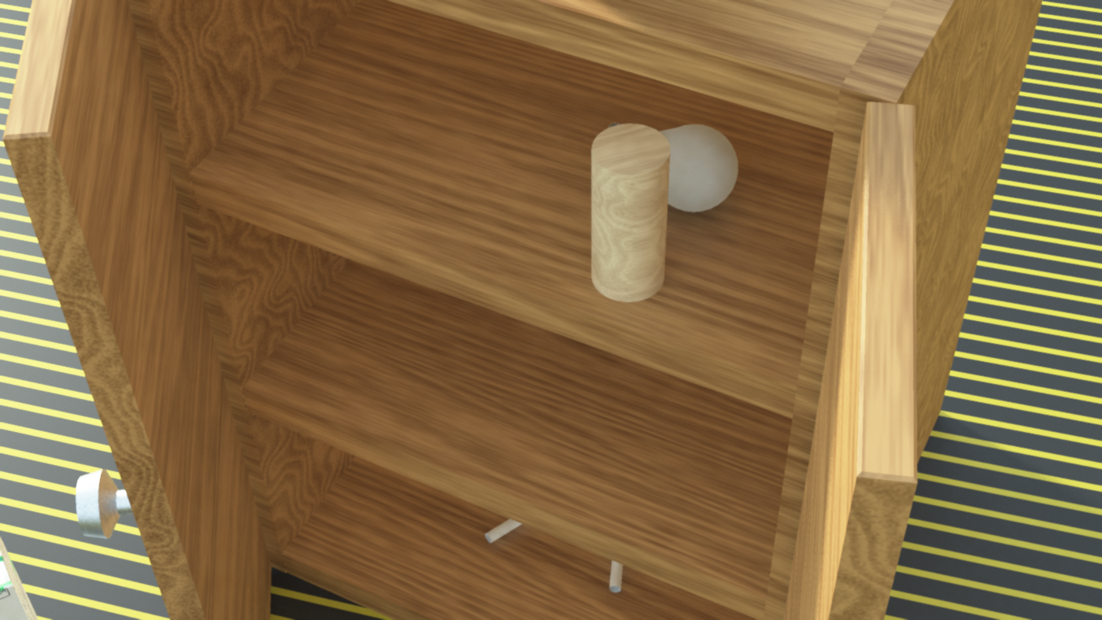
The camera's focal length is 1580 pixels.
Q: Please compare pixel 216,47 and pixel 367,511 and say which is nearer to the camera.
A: pixel 216,47
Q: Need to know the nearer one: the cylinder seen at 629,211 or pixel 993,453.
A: cylinder seen at 629,211
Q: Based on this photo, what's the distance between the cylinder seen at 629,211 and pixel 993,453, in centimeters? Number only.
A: 43.1
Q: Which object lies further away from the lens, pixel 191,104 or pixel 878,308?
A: pixel 191,104
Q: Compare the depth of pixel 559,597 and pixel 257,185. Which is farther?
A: pixel 559,597
